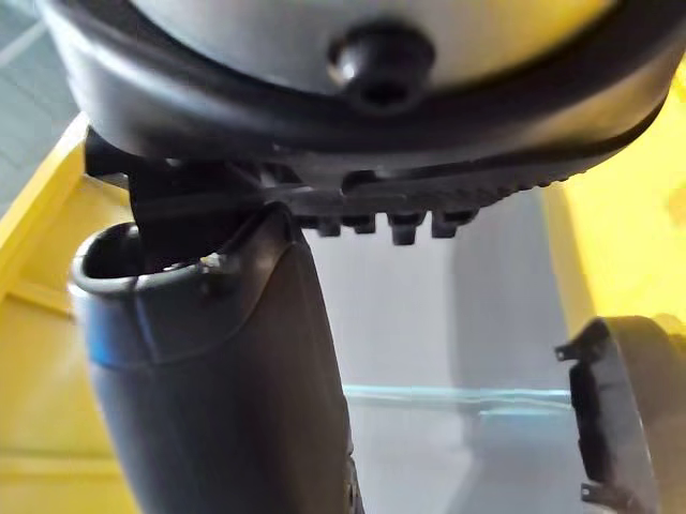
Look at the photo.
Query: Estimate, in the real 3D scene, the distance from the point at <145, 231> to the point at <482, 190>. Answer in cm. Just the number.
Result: 7.4
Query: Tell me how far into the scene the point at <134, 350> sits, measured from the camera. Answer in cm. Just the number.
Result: 5.4
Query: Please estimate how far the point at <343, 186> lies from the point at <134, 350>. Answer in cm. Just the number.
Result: 4.9
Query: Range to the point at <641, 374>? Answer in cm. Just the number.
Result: 14.1
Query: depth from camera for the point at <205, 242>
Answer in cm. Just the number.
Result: 6.9
